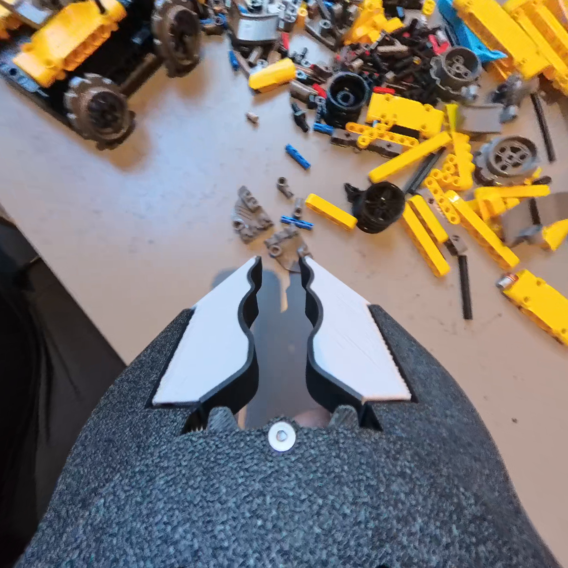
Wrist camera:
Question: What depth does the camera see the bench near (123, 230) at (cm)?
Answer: Its depth is about 17.4 centimeters.

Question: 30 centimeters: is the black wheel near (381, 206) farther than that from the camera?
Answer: no

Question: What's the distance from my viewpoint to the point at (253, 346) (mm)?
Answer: 78 millimeters.

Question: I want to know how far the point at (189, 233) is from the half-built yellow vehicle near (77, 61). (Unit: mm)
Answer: I get 124 millimeters.

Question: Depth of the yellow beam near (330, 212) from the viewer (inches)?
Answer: 6.8 inches or so.

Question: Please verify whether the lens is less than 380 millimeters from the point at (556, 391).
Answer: yes

